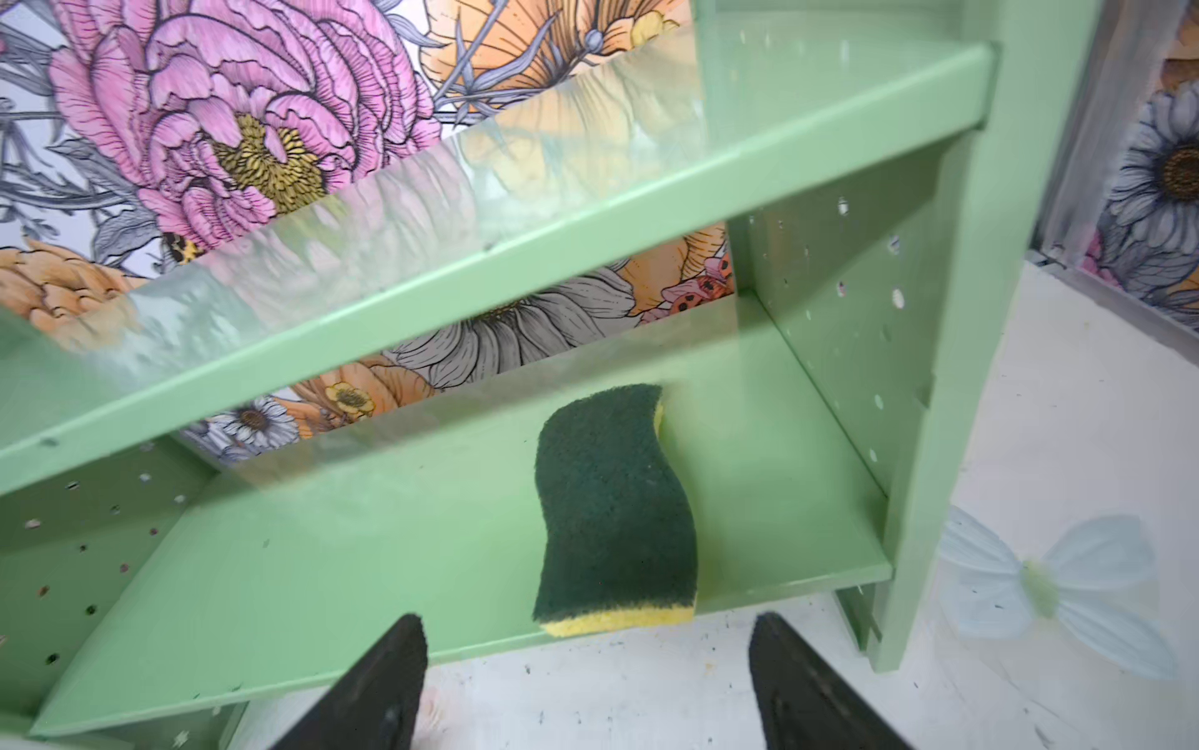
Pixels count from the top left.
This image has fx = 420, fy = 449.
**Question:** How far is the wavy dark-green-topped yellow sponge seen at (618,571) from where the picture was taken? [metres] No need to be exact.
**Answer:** 0.16

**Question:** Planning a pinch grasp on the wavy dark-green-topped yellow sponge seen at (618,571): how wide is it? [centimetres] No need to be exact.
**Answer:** 7

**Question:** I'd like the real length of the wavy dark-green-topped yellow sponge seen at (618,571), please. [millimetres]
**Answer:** 111

